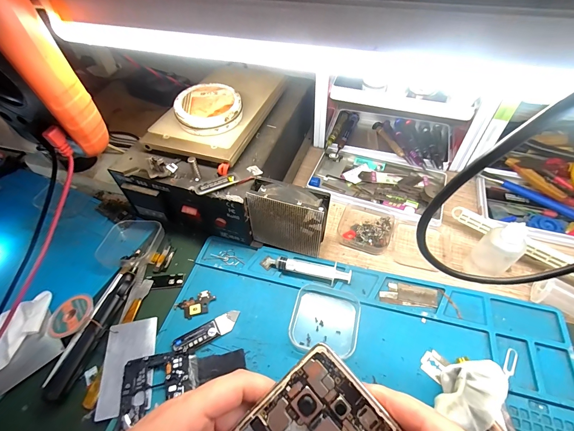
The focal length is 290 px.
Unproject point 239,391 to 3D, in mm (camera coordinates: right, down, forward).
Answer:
(-31, 115, 189)

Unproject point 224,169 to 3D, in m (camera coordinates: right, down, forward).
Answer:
(-0.066, -0.048, 0.303)

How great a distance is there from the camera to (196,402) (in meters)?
0.177

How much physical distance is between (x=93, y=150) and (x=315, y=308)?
0.254 metres

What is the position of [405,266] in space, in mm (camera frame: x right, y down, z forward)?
(136, 59, 331)

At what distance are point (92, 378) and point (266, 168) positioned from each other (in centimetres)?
26.7

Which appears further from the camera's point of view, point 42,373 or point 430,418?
point 42,373

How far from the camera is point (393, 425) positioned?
0.175 m

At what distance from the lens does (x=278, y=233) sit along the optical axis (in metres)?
0.317

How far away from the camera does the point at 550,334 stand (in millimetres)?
271

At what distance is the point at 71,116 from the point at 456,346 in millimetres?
385

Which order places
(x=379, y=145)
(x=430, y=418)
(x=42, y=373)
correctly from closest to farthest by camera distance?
1. (x=430, y=418)
2. (x=42, y=373)
3. (x=379, y=145)

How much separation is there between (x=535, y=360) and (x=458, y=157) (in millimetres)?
251

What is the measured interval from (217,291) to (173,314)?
4.9 cm

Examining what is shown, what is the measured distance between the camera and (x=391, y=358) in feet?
0.875

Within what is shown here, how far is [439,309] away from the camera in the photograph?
28.9 centimetres

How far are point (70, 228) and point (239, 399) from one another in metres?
0.332

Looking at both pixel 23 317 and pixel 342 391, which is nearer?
pixel 342 391

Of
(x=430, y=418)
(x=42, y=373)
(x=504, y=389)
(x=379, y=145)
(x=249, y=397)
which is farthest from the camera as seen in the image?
(x=379, y=145)

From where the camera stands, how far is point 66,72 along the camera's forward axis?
21.2 centimetres

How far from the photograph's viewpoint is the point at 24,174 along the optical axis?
44.1 cm

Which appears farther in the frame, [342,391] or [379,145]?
[379,145]

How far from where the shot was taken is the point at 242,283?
31.9cm
